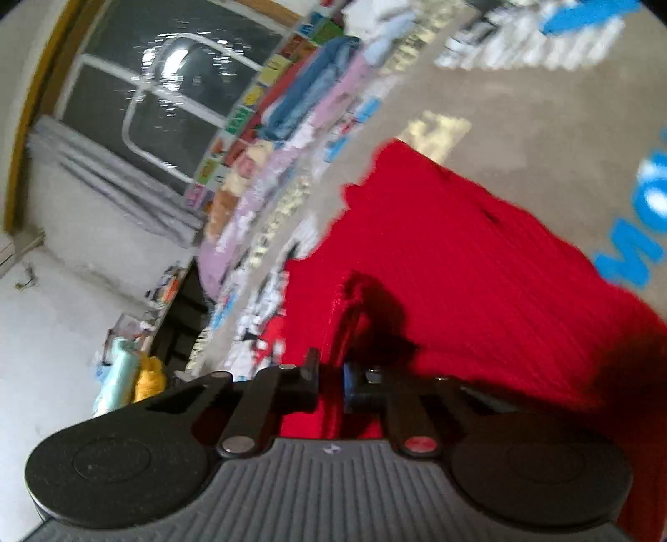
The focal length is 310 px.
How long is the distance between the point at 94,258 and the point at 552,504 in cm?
257.0

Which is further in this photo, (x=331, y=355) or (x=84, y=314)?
(x=84, y=314)

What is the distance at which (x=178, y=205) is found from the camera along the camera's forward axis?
5.570ft

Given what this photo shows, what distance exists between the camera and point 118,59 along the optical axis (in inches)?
46.98

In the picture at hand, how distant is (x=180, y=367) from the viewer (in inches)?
78.22

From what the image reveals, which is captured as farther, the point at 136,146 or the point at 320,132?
the point at 136,146

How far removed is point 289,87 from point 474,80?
1116 millimetres

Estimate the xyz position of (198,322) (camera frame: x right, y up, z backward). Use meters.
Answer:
(-0.997, -0.311, -2.189)

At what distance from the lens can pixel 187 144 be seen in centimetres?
156.4

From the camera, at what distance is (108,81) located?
1.253 meters

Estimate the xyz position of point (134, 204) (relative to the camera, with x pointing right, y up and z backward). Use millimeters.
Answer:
(-1186, 466, -1563)

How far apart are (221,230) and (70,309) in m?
1.374

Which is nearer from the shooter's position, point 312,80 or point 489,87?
point 489,87

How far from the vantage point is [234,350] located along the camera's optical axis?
0.534 m

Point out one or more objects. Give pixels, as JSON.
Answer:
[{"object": "sweater", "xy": [458, 267]}]

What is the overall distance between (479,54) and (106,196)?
2.002 metres

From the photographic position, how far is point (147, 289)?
2040mm

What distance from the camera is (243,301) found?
2.215ft
